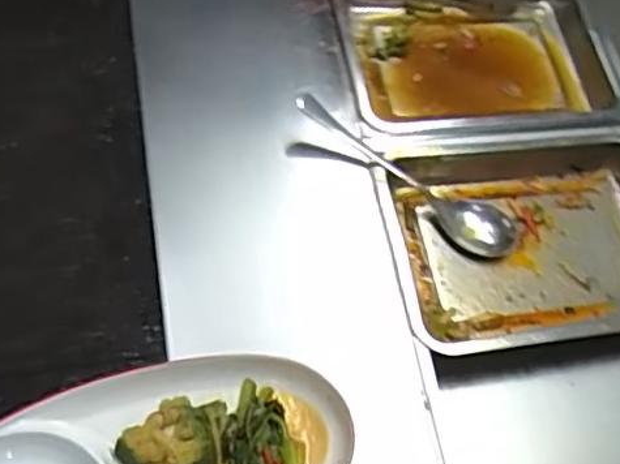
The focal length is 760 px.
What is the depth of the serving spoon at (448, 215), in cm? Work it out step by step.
Opposite edges: (296, 106), (517, 240)
Physical span across the view ≈ 29.9 cm
Span in the image = √((517 - 296)² + (240 - 106)²) = 258 px
Depth = focal length × physical span / span in the image = 760 × 29.9 / 258 = 88.1 cm
